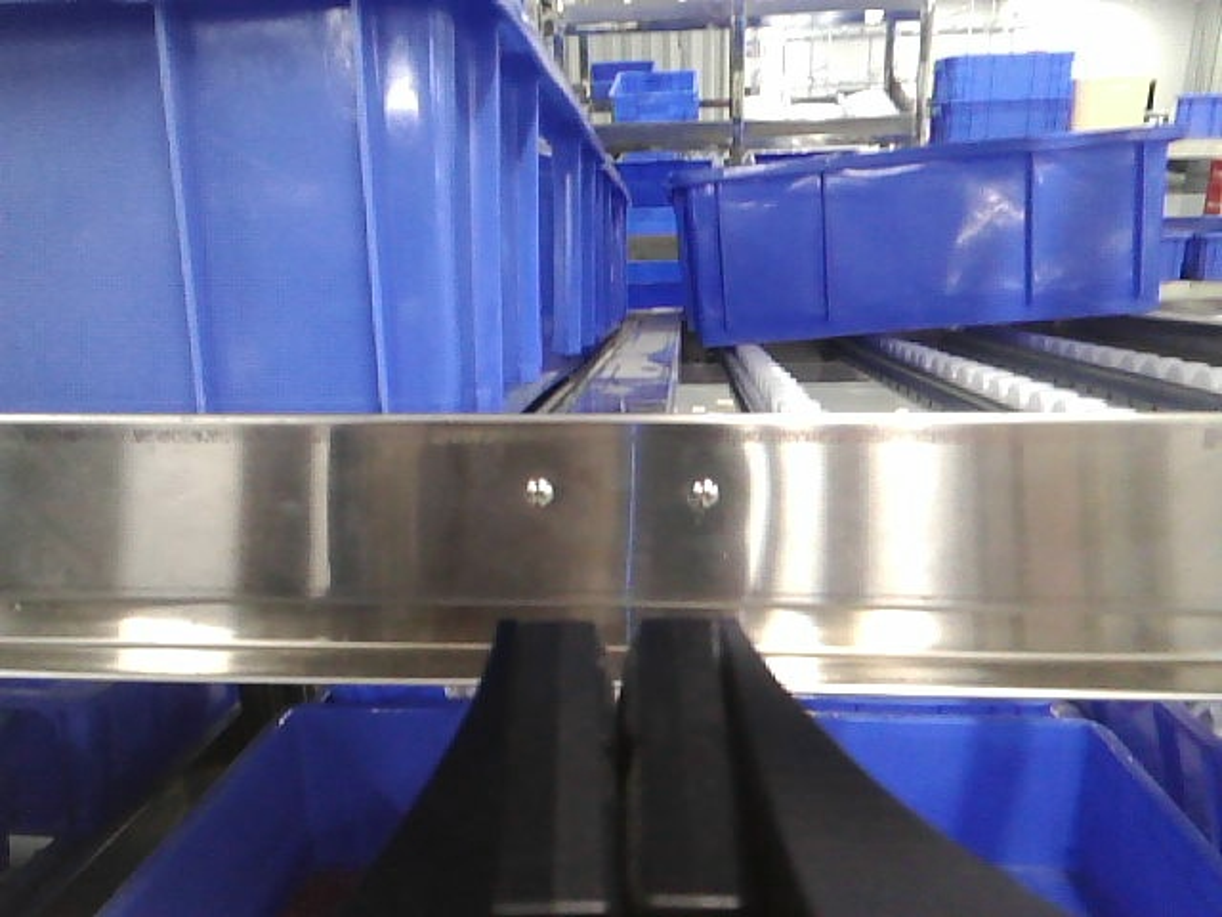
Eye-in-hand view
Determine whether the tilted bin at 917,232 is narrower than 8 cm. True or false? False.
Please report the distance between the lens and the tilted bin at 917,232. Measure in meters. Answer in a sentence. From the viewpoint of this photo, the tilted bin at 917,232 is 0.90 m away.
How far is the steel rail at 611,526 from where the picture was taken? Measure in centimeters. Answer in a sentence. From the lens, the steel rail at 611,526 is about 32 cm away.
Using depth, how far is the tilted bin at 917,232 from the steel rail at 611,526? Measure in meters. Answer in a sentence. The direct distance between the tilted bin at 917,232 and the steel rail at 611,526 works out to 0.68 m.
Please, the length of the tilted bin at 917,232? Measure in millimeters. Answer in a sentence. The object referred to as the tilted bin at 917,232 is roughly 444 mm long.
